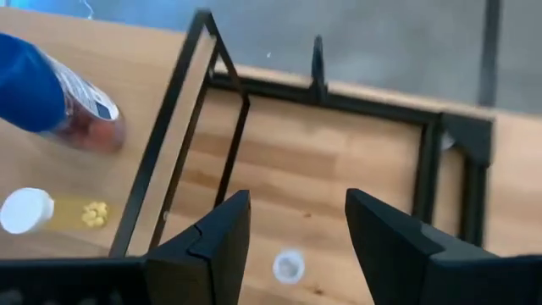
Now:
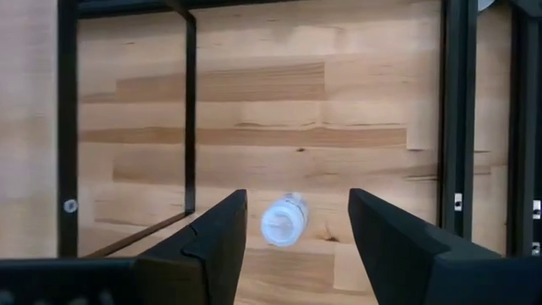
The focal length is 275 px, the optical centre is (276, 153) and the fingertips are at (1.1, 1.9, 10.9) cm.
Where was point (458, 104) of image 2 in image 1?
[424, 209]
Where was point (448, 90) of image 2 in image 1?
[418, 197]
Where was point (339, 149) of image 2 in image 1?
[336, 221]
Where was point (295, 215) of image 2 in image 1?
[298, 262]
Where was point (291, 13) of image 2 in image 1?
[319, 117]
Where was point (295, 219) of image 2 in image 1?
[298, 265]
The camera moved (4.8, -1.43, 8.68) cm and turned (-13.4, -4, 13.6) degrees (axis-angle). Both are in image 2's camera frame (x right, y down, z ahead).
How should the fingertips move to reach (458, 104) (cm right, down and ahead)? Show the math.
Match in image 1: (424, 209)
Lens distortion: small
Without the rotation = (424, 209) rotated by (13.4, 4, -13.6) degrees = (451, 106)
Parallax in x = 451 - 458 = -7 px, too small to triangulate
Depth ≈ 23.2 cm
Right of the camera ≈ 15.6 cm
Down from the camera ≈ -4.2 cm
From the fingertips = (right, down, depth) - fingertips = (15.6, -4.2, 23.2) - (1.1, 1.9, 10.9) = (14.5, -6.1, 12.3) cm
Is that point where the fingertips would close? no
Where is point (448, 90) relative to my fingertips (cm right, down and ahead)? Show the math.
Match in image 1: (418, 197)
Lens distortion: small
Without the rotation = (418, 197) rotated by (13.4, 4, -13.6) degrees = (443, 95)
Parallax in x = 443 - 448 = -5 px, too small to triangulate
Depth ≈ 23.3 cm
Right of the camera ≈ 14.8 cm
Down from the camera ≈ -5.4 cm
From the fingertips = (right, down, depth) - fingertips = (14.8, -5.4, 23.3) - (1.1, 1.9, 10.9) = (13.7, -7.3, 12.4) cm
Is that point where the fingertips would close? no
